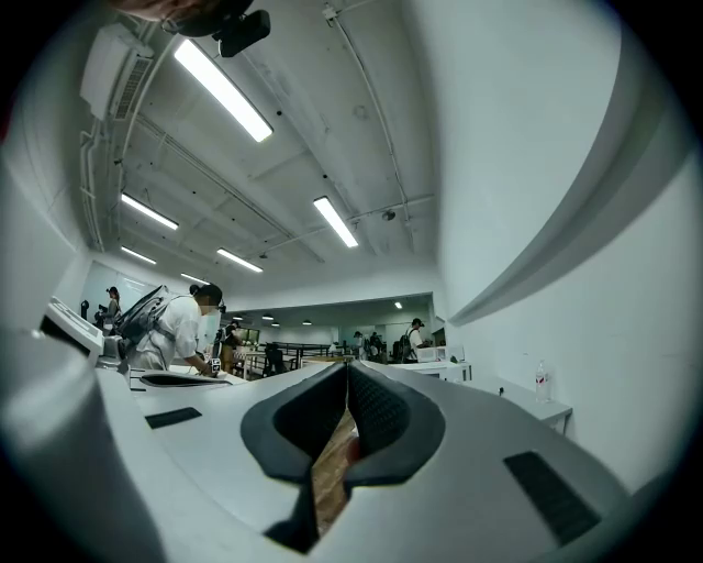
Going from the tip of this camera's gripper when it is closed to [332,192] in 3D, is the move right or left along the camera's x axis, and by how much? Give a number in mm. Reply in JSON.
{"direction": "left", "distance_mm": 285}

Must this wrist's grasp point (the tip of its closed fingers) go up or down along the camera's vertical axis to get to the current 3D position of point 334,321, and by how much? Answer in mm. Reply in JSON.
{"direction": "down", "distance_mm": 1378}

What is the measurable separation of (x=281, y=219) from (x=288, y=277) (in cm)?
223.6

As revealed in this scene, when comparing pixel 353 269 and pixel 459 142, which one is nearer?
pixel 459 142

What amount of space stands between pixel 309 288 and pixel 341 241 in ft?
5.412

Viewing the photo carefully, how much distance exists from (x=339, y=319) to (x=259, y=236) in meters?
3.522

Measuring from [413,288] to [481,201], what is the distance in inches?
104.48

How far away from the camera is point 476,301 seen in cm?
140.8

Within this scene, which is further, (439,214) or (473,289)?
(439,214)

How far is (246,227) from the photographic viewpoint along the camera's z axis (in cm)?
333.2

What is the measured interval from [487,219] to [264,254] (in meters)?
3.520

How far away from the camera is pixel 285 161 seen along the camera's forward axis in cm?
187.1

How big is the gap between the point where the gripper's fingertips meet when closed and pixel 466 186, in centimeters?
146.8

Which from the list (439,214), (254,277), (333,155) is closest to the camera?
(333,155)

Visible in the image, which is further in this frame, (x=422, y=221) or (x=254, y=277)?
(x=254, y=277)

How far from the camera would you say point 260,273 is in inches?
214.93

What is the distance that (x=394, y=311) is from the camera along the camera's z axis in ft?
17.519

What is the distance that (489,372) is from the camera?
125.8 cm

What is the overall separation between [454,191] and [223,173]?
3.056 metres

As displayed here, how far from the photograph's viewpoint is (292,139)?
5.205 ft

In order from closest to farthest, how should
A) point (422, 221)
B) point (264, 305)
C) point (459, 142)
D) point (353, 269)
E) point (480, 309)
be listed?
point (459, 142) → point (480, 309) → point (422, 221) → point (353, 269) → point (264, 305)

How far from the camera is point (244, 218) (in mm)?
3078

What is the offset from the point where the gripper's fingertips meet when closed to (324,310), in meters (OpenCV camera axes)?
(-0.857, 1.010, 5.257)

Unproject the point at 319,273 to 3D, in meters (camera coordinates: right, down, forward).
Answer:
(-0.866, -0.139, 4.475)

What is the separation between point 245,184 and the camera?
2.158m

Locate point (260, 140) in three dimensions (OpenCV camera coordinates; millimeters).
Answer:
(-825, -1268, 1150)

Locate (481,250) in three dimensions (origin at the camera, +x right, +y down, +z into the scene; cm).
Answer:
(94.9, -20.5, 101.6)
